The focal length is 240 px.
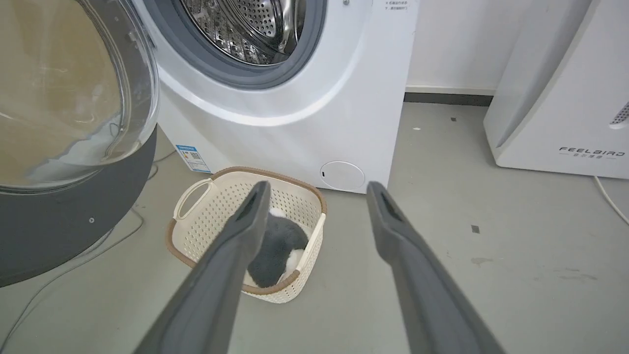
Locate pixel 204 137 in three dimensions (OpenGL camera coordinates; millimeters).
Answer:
(-286, 93, -632)

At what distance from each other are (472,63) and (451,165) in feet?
1.205

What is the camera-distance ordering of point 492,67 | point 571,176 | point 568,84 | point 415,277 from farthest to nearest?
point 492,67 → point 571,176 → point 568,84 → point 415,277

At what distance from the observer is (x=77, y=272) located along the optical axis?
1.979 ft

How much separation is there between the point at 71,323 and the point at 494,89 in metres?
1.379

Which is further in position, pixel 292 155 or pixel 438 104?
pixel 438 104

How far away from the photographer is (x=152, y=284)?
0.559m

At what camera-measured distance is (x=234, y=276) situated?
0.068 meters

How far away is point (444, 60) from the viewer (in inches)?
31.49

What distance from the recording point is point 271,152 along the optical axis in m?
0.602

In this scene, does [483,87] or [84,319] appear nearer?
[84,319]

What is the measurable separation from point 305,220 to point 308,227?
0.061 ft

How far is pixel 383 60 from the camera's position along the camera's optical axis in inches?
14.84

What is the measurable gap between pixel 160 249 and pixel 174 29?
1.718ft

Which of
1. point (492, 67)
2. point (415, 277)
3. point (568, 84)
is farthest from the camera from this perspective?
point (492, 67)

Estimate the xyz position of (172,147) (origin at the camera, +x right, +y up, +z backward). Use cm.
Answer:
(-54.9, 10.0, -93.4)

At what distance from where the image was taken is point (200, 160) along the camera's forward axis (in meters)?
0.709

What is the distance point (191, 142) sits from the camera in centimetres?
65.9

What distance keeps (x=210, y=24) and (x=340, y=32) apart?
37.0 centimetres

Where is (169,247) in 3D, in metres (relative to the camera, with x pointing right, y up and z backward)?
(-0.266, -0.137, -0.441)

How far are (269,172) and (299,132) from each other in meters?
0.116

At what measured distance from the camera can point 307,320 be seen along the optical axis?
0.473 m

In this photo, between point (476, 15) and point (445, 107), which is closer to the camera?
point (476, 15)
